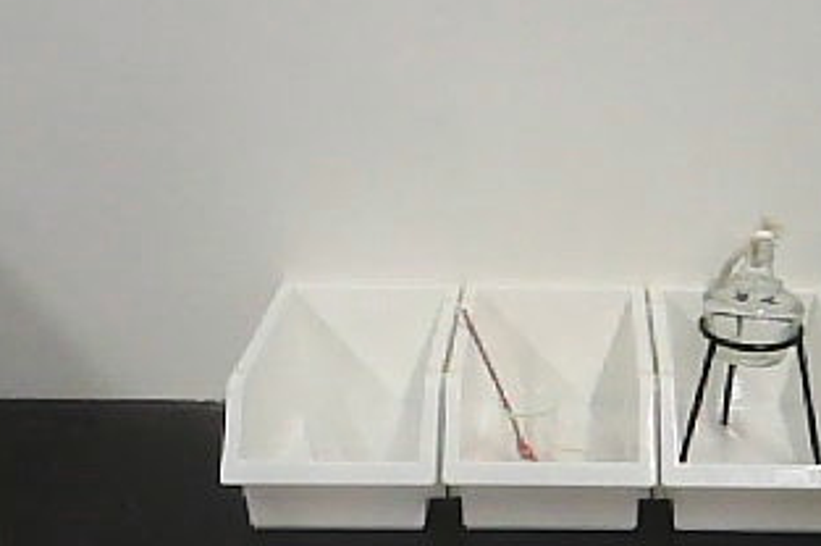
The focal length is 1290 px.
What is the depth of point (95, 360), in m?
1.144
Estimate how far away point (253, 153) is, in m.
1.056
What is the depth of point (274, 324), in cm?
108.1
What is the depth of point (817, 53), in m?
1.019
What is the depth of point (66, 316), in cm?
112.9
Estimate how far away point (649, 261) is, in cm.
109.6
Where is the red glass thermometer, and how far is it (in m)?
(520, 439), 1.046 m
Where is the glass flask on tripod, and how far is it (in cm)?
(754, 316), 100.5 cm
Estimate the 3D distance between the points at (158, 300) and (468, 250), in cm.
27.3
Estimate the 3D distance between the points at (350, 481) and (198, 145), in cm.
33.0
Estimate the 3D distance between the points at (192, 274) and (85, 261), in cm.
9.4
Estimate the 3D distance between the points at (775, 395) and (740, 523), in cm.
20.6
